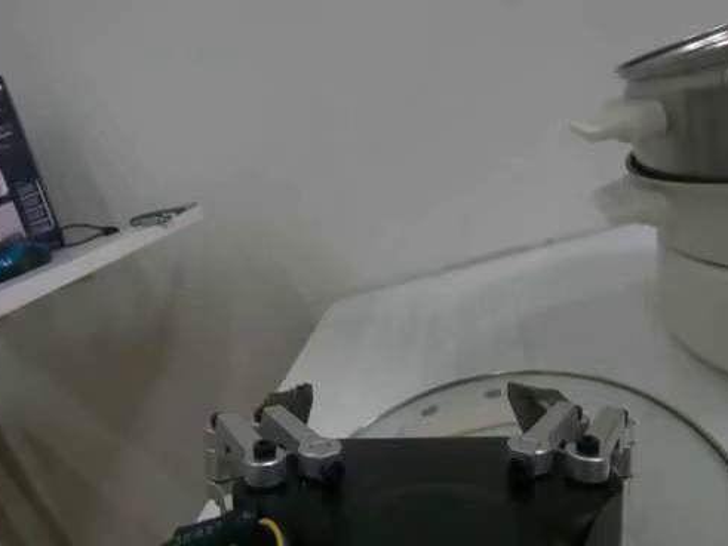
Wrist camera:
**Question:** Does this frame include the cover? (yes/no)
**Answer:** yes

